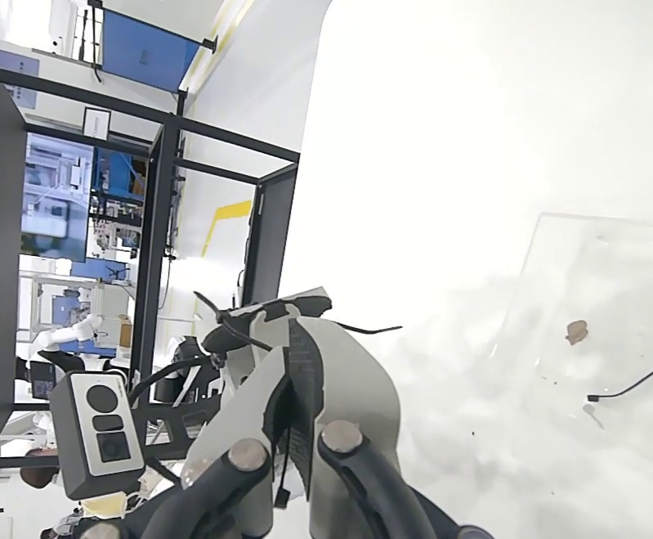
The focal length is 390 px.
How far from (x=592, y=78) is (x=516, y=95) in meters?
0.053

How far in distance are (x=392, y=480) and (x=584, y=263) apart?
0.212 meters

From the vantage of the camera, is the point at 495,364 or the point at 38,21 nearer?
the point at 495,364

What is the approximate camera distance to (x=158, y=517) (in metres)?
0.066

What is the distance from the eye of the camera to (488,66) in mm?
315

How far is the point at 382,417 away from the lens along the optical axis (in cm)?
9.0

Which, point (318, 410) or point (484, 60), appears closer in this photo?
point (318, 410)

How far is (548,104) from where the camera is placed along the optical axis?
0.267m

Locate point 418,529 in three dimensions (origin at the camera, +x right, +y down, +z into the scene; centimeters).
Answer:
(1.6, 4.4, 6.4)

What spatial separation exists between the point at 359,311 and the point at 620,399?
24.2 centimetres

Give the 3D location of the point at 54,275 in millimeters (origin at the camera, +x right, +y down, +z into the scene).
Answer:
(-2187, 41, 3090)

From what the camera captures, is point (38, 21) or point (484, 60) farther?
point (38, 21)

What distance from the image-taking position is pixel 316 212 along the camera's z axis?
51.4 centimetres

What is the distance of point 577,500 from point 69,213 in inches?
138.65

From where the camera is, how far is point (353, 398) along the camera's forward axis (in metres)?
0.090

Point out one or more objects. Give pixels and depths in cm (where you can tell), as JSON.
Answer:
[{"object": "small brown scrap", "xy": [576, 332], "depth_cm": 22.8}, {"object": "zip tie", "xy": [374, 329]}]

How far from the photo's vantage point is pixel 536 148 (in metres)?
0.270

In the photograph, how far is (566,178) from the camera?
24.9cm
